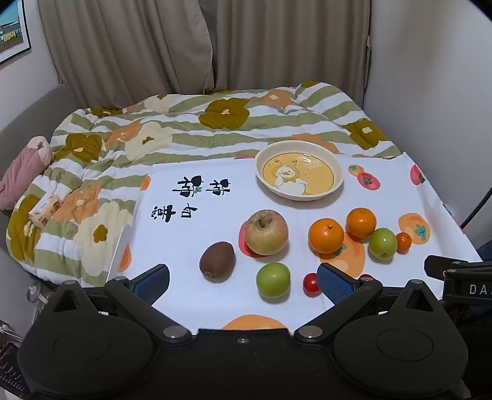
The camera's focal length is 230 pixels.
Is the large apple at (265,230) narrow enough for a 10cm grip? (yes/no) Yes
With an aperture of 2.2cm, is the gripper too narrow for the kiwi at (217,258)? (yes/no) Yes
